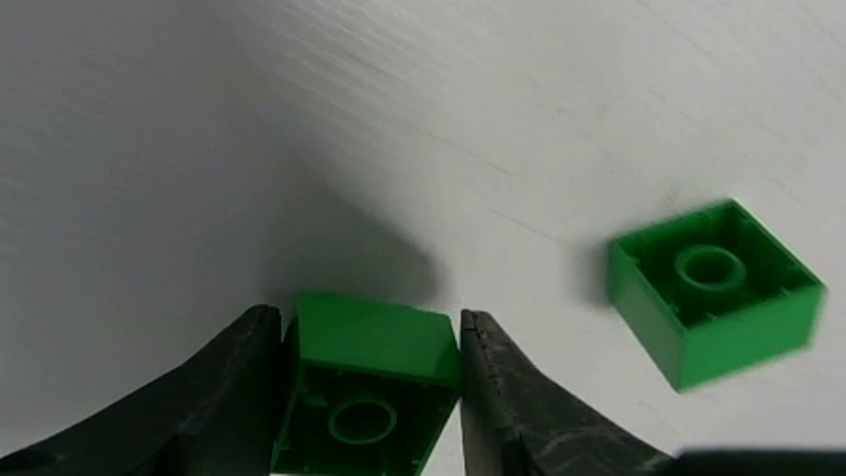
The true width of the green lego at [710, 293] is 1.4 in.
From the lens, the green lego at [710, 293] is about 5.9 in away.
